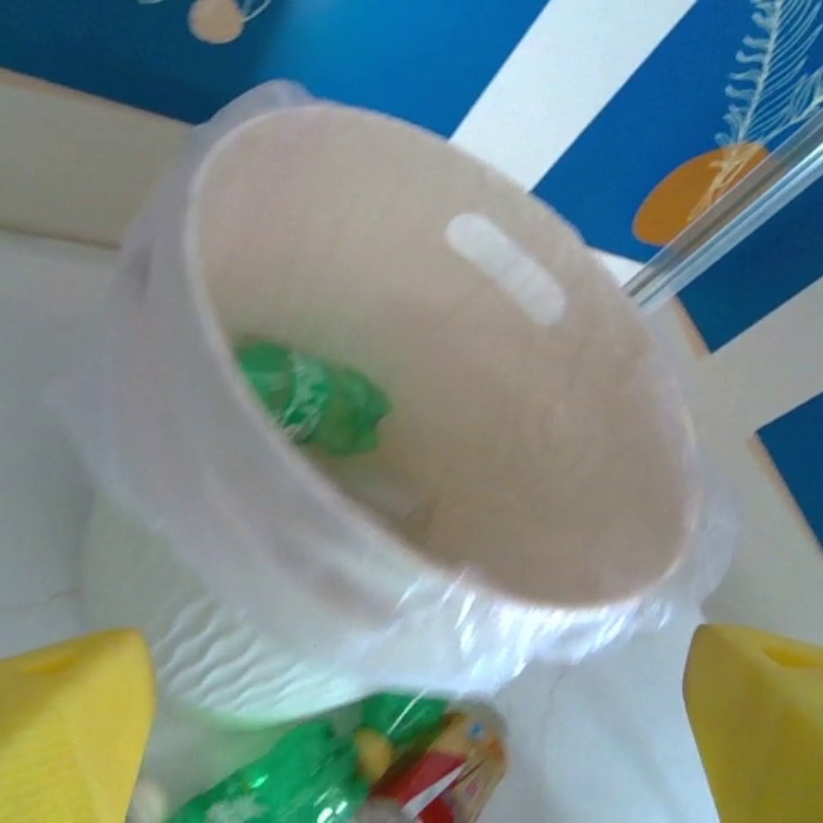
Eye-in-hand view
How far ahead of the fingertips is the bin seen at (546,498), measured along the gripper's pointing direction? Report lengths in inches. 10.6 in
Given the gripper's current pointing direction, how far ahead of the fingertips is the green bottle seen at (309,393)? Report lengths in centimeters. 30.3 cm
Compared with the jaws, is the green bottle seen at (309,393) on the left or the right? left
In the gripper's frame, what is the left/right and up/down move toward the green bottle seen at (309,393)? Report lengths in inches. 2.5 in left, then 3.8 in down
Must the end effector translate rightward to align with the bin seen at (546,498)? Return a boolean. true
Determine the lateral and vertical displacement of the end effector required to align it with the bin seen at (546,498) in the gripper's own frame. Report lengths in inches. 3.1 in right, then 5.8 in down
